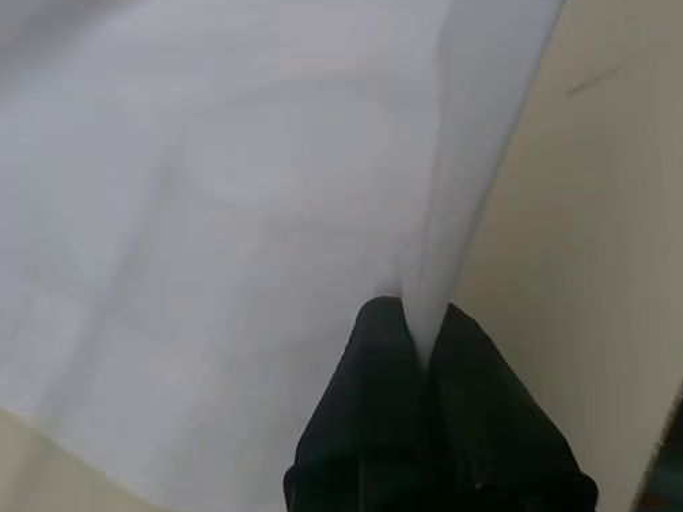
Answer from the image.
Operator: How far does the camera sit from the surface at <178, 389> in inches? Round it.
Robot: roughly 4 in
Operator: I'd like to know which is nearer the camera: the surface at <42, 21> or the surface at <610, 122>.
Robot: the surface at <610, 122>
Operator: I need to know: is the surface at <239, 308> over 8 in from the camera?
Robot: no
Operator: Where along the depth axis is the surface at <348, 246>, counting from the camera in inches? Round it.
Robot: roughly 4 in
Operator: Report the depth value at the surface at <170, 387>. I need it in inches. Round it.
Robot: roughly 4 in
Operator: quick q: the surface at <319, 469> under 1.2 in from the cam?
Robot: no
